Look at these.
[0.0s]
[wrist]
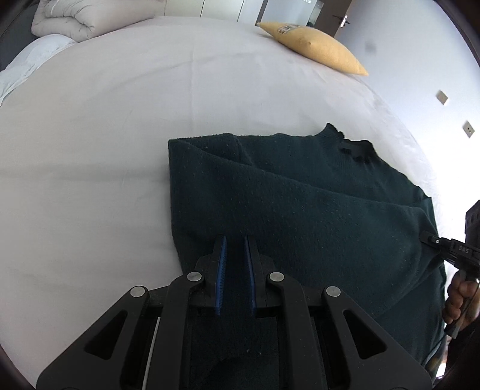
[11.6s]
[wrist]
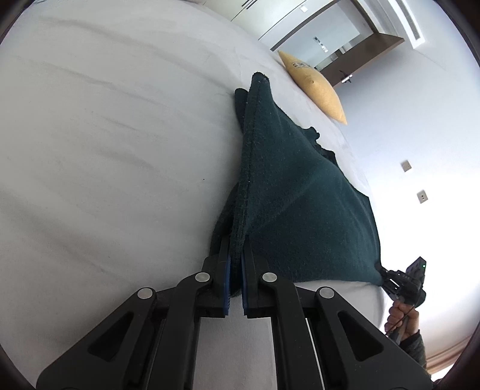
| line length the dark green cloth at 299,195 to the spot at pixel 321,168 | 3.0 in. |
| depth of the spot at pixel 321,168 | 9.2 in. |
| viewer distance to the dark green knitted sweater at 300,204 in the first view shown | 5.7 in. |
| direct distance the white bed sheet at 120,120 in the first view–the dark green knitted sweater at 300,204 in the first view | 8.3 in. |
